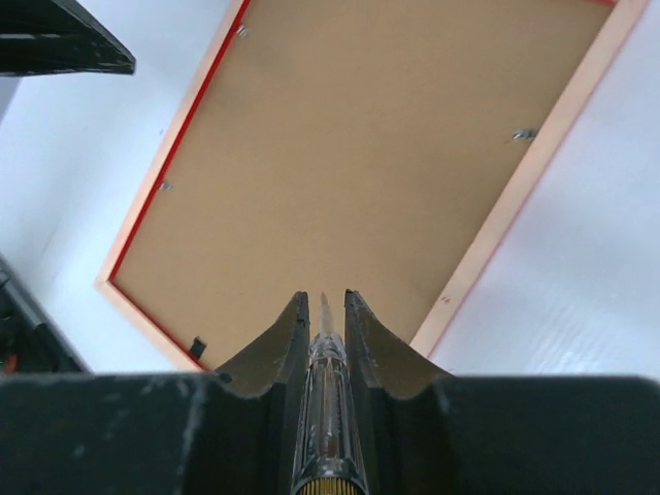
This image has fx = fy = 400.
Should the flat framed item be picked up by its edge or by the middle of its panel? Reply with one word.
Edge
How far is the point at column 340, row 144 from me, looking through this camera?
13.6 inches.
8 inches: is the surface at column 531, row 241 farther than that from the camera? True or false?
True.
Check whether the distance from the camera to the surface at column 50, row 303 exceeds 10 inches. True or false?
True.
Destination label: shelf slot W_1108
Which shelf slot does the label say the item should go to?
The label says it should go to shelf slot W_1108.
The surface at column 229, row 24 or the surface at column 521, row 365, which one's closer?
The surface at column 521, row 365.
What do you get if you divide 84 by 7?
Dividing 84 by 7 gives 12.
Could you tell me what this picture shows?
A dark gripper is held above what looks like the back of a picture frame lying on a white surface.
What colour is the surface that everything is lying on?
White
